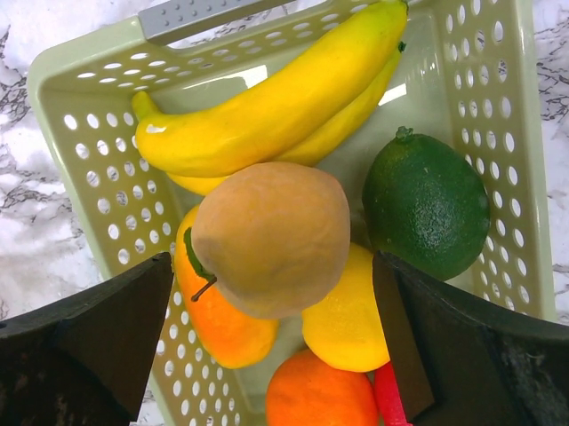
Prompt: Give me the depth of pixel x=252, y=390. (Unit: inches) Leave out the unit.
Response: 11.4

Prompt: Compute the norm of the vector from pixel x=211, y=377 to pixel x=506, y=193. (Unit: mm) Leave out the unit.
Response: 221

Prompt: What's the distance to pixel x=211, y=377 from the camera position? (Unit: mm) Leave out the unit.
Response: 249

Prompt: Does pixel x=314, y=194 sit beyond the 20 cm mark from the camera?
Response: no

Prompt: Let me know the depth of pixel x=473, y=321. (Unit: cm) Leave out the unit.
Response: 7.3

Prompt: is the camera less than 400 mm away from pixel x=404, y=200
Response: yes

